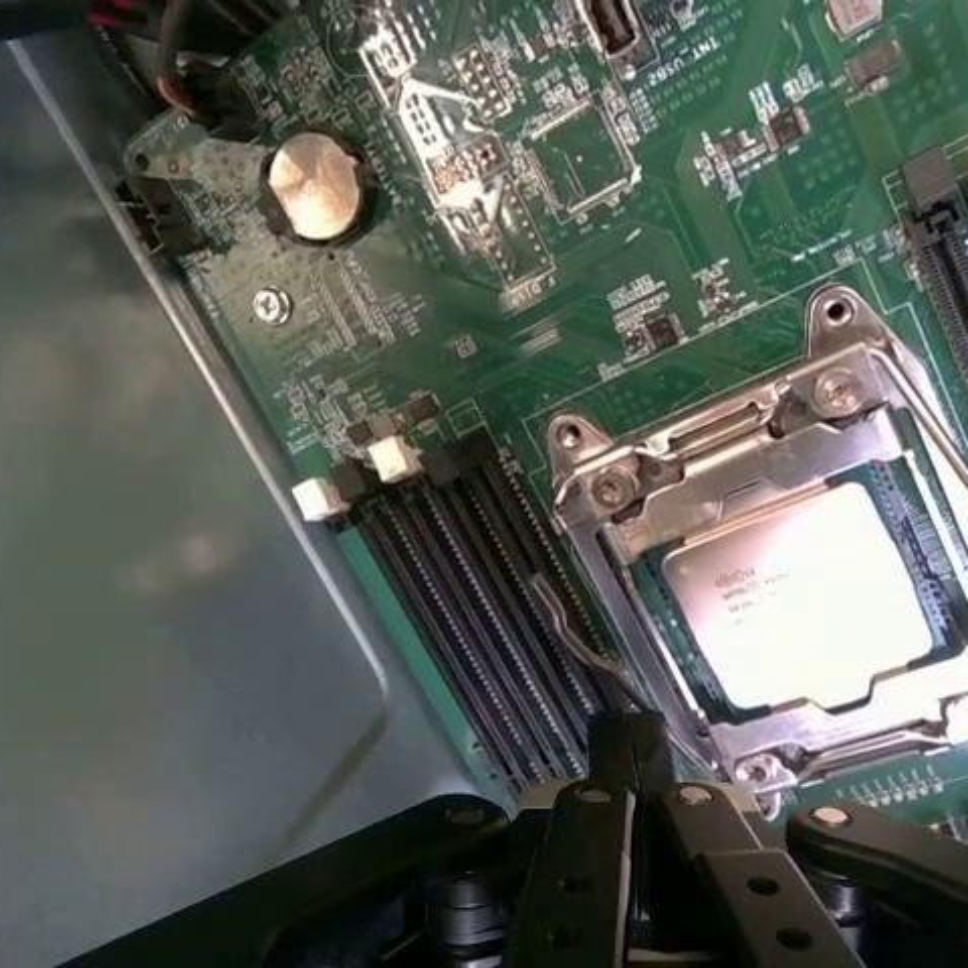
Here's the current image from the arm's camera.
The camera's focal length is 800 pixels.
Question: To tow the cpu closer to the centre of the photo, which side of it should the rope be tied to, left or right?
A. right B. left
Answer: B.

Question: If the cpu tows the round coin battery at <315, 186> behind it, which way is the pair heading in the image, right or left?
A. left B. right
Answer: B.

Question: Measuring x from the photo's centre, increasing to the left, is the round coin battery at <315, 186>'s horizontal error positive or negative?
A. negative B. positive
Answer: B.

